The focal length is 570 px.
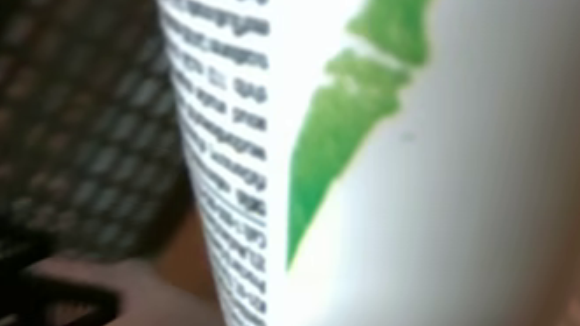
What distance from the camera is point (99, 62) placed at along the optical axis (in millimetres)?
496

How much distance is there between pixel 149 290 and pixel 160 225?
2.77 inches

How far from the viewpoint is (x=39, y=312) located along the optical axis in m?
0.302

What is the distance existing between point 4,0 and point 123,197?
0.700ft

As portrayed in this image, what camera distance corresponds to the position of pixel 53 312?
1.014 feet

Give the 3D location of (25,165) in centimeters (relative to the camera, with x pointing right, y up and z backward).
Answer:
(-22.1, -0.3, -51.1)

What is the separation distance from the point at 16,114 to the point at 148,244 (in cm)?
20.6

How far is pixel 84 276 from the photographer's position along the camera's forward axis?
2.423 ft

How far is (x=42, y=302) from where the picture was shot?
0.302 m

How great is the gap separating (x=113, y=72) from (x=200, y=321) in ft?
0.788

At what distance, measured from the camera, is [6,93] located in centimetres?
47.1

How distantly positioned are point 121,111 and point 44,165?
0.079 metres

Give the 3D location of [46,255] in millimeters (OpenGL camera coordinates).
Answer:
(-163, -63, -405)

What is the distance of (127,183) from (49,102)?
0.374 ft

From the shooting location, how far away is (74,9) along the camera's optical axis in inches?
18.27

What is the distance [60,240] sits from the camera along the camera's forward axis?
56.7cm

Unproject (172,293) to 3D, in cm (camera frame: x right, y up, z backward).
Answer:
(-11.8, -13.4, -59.7)

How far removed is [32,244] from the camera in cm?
39.3
